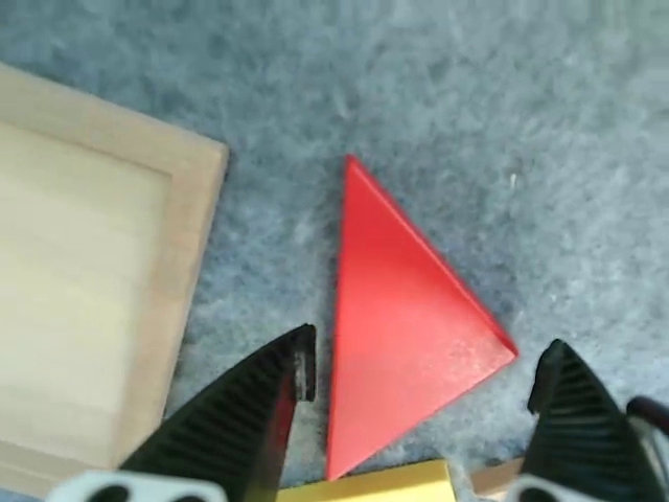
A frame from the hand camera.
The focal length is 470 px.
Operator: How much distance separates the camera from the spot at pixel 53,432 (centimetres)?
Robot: Depth: 14.4 cm.
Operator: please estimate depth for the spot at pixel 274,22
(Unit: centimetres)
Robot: Its depth is about 10.4 cm.
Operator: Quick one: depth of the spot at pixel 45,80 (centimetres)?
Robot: Close to 10.6 cm.
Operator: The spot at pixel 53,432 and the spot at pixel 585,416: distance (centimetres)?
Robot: About 14.7 cm apart.
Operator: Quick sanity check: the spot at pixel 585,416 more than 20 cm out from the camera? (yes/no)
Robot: no
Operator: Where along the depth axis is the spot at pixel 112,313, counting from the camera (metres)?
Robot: It's 0.129 m away.
